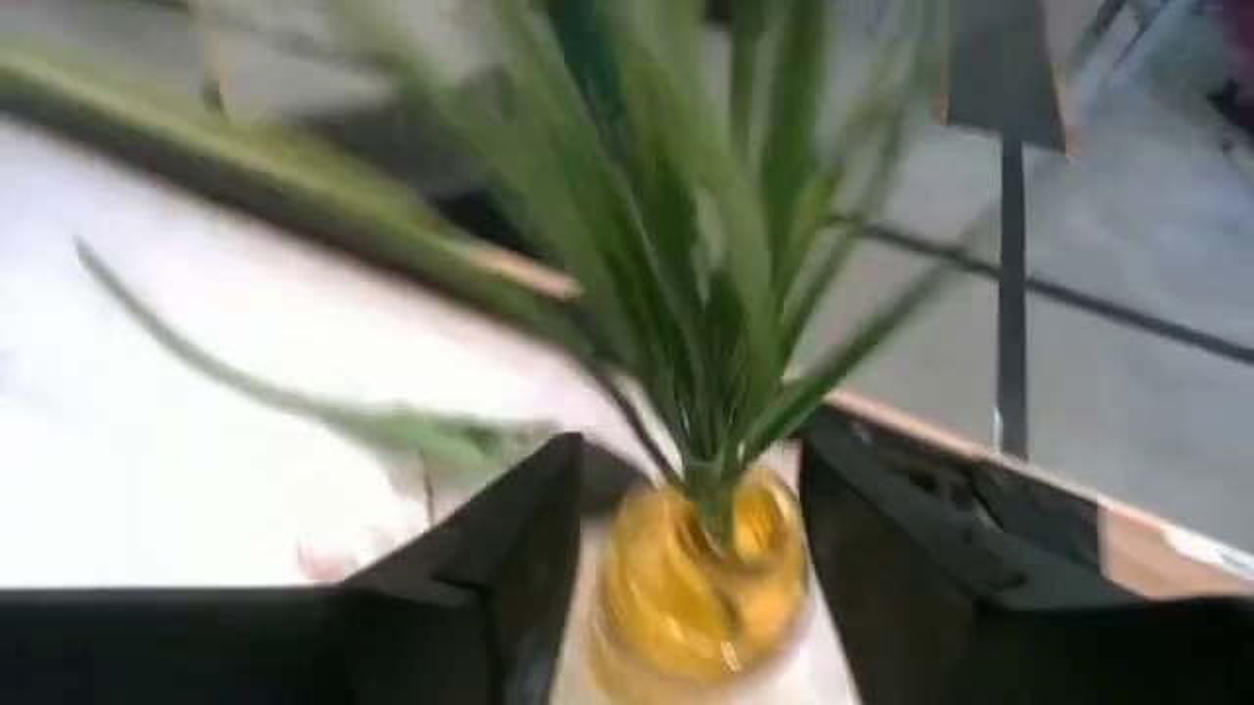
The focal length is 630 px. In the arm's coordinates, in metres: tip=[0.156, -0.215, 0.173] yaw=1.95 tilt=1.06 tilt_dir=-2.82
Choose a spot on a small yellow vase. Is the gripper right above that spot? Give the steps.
Small yellow vase: pixel (696, 576)
Where the gripper would land: (648, 603)
Gap right in the image ≈ 0.011 m
Gap up in the image ≈ 0.004 m
Image right, in the arm's axes = (cos(yaw), sin(yaw)) = (cos(1.95), sin(1.95)) = (-0.370, 0.929)
Image up, in the arm's axes = (-sin(yaw), cos(yaw)) = (-0.929, -0.370)
Move = gap right × image right + gap up × image up = 0.011 × (-0.370, 0.929) + 0.004 × (-0.929, -0.370) = (-0.008, 0.009) m
New position = tip + move = (0.156, -0.215) + (-0.008, 0.009) = (0.148, -0.206) m
Length of the move = √((-0.008)² + 0.009²) = 0.012 m
Lined up (within 0.02 m)? 0.012 < 0.02, so yes
